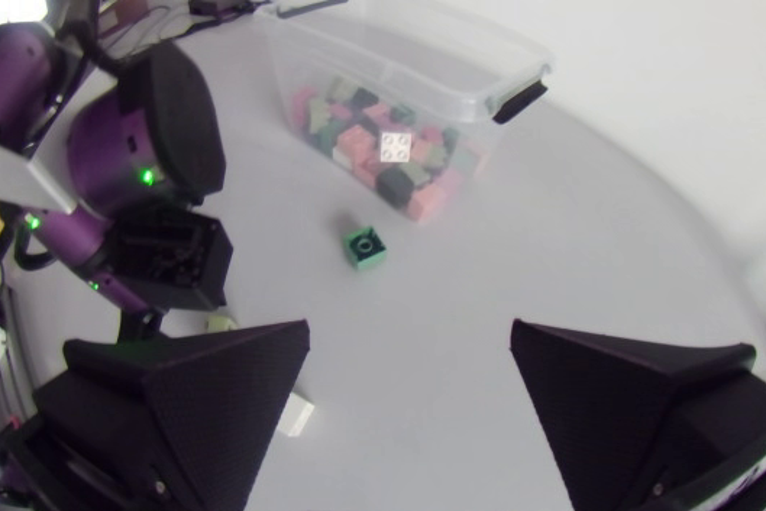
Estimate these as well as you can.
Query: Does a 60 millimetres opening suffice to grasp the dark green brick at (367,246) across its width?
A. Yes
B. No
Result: A.
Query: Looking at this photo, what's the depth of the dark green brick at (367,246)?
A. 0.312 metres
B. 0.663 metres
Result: A.
